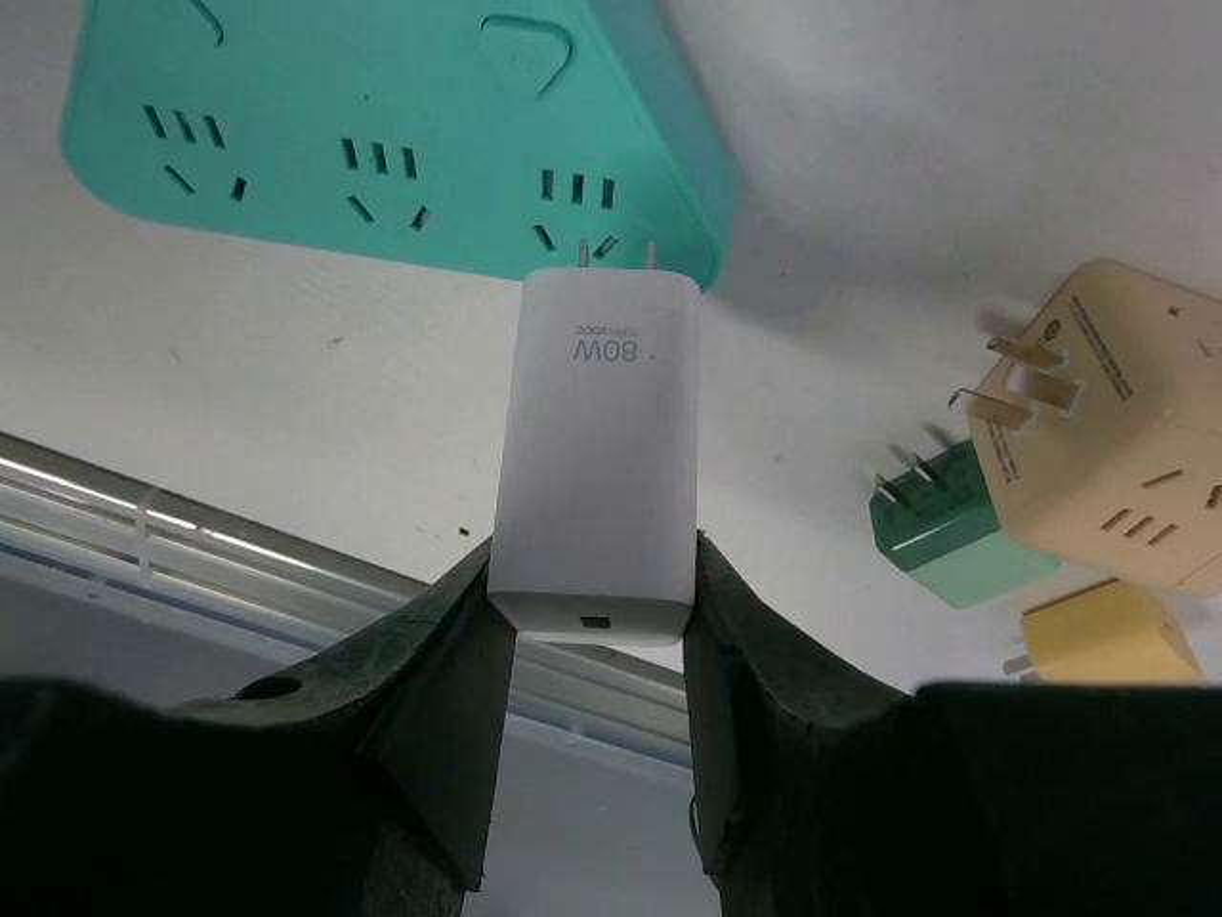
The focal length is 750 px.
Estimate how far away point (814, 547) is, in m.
0.276
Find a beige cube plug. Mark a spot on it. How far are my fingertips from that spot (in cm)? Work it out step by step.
Where the fingertips would meet: at (599, 548), depth: about 14.9 cm
Beige cube plug: at (1096, 411), depth: about 16.6 cm
Forward = object depth - fingertip depth = 16.6 - 14.9 = 1.7 cm
Right of the fingertips: about 11.1 cm
Down from the fingertips: about -2.8 cm
Distance = sqrt(forward^2 + right^2 + down^2) = sqrt(1.7^2 + 11.1^2 + (-2.8)^2) = 11.6 cm
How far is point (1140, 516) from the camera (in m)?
0.169
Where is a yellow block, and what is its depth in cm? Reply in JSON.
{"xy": [1110, 635], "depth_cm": 25.7}
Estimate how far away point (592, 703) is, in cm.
37.0
